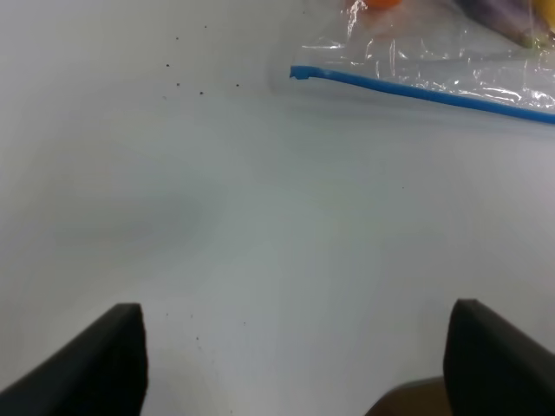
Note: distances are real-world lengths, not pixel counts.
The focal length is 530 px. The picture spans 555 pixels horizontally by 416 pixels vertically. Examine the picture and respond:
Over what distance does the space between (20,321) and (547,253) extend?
0.332 metres

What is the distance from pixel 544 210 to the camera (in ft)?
1.165

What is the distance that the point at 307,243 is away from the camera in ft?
1.105

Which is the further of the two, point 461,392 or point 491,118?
point 491,118

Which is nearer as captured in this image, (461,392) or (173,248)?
(461,392)

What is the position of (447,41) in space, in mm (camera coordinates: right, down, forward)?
(119, -114, 369)

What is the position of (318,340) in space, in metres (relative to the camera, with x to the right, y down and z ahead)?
(0.026, 0.083, 0.326)

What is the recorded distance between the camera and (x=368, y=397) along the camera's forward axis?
1.057 ft

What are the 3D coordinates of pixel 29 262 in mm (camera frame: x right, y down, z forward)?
(-148, 34, 320)

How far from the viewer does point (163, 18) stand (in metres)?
0.356

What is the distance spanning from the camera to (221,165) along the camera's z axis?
0.341 metres

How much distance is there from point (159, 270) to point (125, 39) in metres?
0.155

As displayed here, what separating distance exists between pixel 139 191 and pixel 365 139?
15.2cm

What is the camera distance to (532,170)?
0.360 meters

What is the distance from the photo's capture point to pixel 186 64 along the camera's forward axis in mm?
351

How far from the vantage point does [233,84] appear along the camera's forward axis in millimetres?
351

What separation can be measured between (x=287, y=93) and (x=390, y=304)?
0.154 meters

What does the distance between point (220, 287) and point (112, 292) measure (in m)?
0.065

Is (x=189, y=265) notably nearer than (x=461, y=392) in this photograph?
No

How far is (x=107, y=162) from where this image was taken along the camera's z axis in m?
0.335

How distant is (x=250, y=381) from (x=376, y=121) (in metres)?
0.186
